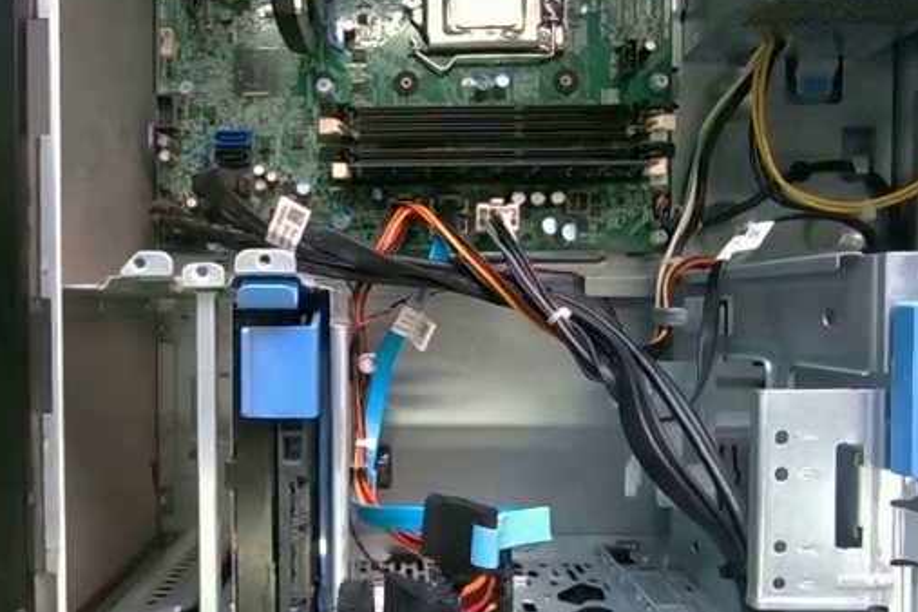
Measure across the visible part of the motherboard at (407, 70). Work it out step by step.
True size ≈ 24.4 cm
Opposite edges: (158, 70), (670, 70)
Apparent size = 670 - 158 = 512 px
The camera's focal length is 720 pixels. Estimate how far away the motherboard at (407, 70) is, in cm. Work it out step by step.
Distance = focal length × true size / apparent size = 720 × 24.4 / 512 = 34.3 cm
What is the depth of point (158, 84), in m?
0.345
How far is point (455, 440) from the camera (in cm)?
36.1
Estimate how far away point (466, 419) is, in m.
0.360
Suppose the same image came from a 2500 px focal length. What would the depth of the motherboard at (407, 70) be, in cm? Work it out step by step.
Distance = focal length × true size / apparent size = 2500 × 24.4 / 512 = 119.1 cm
